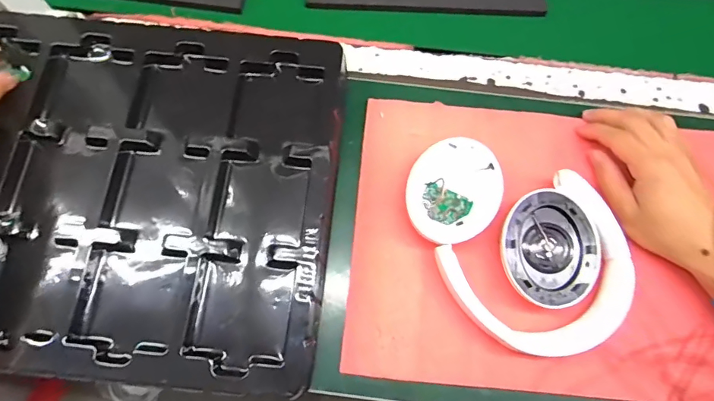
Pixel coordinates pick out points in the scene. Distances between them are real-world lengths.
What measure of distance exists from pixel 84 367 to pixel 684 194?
0.48 m

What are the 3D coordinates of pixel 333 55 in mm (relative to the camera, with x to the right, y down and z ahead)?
(-22, -133, 409)

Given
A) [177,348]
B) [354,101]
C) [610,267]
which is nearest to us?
[177,348]

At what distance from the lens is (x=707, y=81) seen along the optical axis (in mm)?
452

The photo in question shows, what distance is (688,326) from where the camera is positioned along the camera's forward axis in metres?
0.39

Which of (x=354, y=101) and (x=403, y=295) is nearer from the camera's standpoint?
(x=403, y=295)

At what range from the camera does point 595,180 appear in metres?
0.41

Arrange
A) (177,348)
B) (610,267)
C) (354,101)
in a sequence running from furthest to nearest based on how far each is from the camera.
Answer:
(354,101) > (610,267) > (177,348)

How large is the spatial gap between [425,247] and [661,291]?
210 millimetres

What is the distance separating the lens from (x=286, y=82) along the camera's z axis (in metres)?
0.42

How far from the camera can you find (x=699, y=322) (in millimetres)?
379

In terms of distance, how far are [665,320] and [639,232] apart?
0.09 m

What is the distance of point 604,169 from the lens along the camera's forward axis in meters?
0.41

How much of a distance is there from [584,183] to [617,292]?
0.09 m

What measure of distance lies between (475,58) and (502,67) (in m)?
0.03

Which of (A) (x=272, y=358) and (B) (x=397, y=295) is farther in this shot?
(B) (x=397, y=295)

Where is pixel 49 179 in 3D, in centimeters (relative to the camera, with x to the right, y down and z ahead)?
(-30.0, -2.0, 43.7)

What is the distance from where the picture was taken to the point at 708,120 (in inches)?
17.72

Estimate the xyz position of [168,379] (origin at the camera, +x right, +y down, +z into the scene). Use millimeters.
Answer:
(-135, 128, 321)

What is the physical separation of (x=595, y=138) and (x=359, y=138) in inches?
8.54

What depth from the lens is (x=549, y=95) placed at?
45.2cm

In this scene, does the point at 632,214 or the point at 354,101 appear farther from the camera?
the point at 354,101

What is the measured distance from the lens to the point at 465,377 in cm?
36.3
